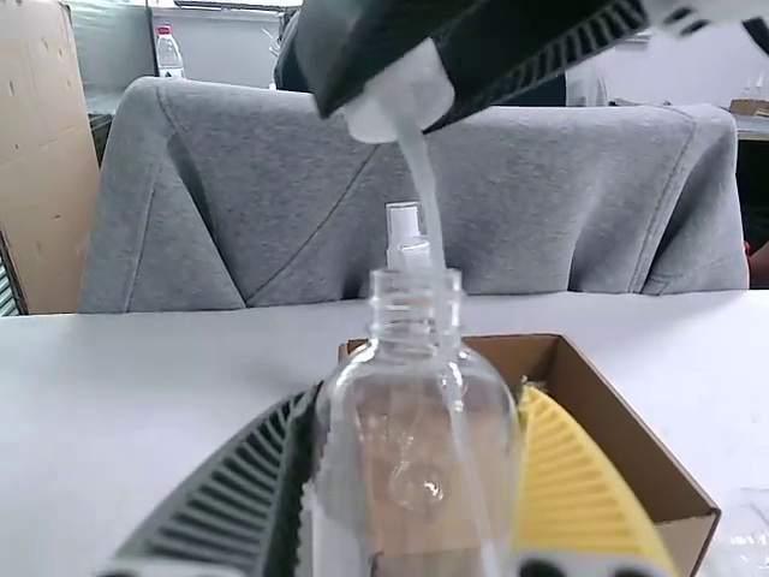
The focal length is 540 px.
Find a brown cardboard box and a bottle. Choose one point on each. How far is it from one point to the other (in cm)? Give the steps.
Brown cardboard box: pixel (49, 171), depth ≈ 105.4 cm
Bottle: pixel (397, 495), depth ≈ 10.0 cm
Offset across the image ≈ 70.7 cm
Depth offset = 105.4 − 10.0 = 95.4 cm
Distance = √(offset across the image² + depth offset²) = √(70.7² + 95.4²) = 118.7 cm
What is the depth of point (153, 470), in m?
0.319
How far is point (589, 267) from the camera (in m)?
0.551
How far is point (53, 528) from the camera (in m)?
0.280
